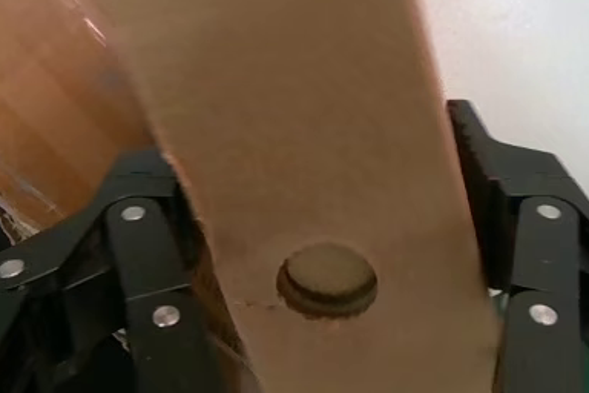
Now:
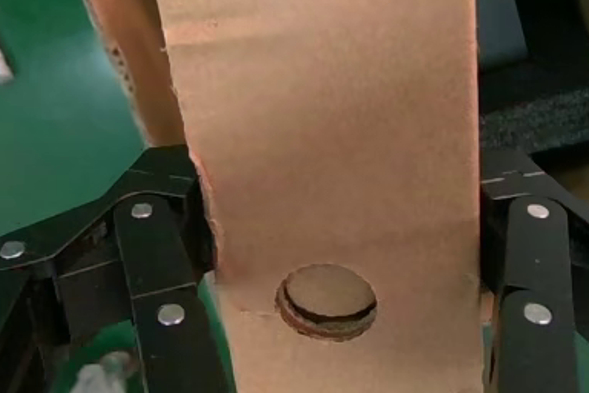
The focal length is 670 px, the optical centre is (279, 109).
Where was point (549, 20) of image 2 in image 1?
hidden
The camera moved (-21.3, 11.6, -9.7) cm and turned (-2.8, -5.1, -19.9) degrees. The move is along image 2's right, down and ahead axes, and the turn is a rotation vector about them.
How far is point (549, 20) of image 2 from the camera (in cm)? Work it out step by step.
In image 1: hidden, so can't triangulate
Depth by eye ≈ 58.9 cm
